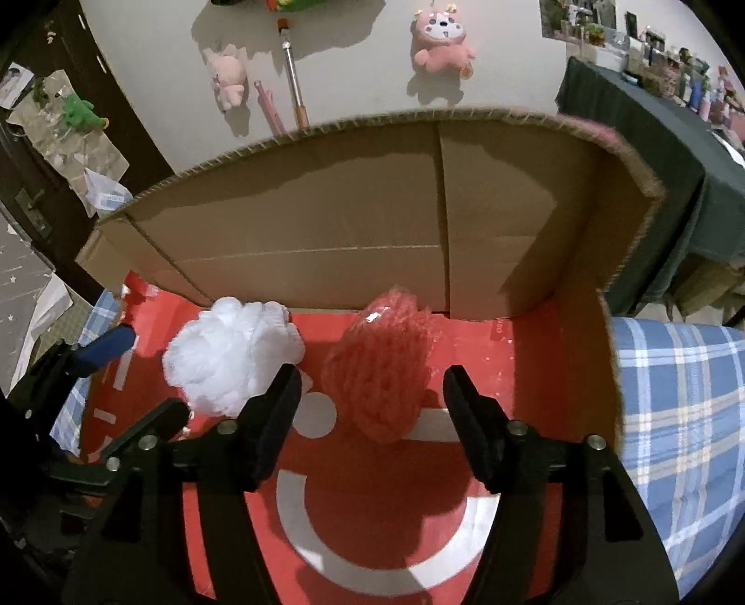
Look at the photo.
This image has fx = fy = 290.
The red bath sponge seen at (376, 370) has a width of 2.0 in.
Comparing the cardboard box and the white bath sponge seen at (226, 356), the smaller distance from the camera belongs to the cardboard box.
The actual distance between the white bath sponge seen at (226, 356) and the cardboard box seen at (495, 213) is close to 5.7 in.
